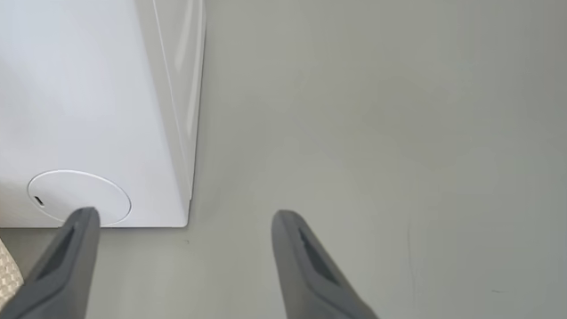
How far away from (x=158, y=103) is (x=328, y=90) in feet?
1.127

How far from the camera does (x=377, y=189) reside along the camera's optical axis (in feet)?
1.709

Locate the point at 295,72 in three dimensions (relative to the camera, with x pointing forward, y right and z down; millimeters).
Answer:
(653, 16, -124)

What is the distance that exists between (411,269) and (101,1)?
1.218ft

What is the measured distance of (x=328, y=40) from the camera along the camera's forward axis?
0.703 metres

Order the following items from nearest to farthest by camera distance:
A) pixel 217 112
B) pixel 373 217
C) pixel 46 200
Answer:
pixel 46 200 → pixel 373 217 → pixel 217 112

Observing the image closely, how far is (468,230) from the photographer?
19.42 inches

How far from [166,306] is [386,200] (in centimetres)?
25.8

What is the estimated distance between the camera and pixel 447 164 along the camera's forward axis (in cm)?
54.9

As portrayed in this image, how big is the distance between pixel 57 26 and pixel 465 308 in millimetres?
415

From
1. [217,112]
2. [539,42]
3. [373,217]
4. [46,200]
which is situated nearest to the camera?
[46,200]

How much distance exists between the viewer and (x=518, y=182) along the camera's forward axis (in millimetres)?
536

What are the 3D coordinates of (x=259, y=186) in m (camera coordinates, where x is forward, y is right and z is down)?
(0.518, -0.028, 0.032)

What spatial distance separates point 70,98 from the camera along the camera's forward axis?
0.301 m

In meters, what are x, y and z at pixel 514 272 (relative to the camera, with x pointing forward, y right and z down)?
(0.466, 0.208, 0.104)

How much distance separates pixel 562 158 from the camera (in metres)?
0.559

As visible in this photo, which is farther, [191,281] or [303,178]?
[303,178]

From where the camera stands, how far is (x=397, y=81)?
640mm

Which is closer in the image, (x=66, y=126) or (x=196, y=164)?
(x=66, y=126)

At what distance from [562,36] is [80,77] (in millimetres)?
676

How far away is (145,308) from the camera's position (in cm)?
41.6

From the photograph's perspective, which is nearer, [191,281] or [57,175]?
[57,175]

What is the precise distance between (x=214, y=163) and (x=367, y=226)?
18.4 cm
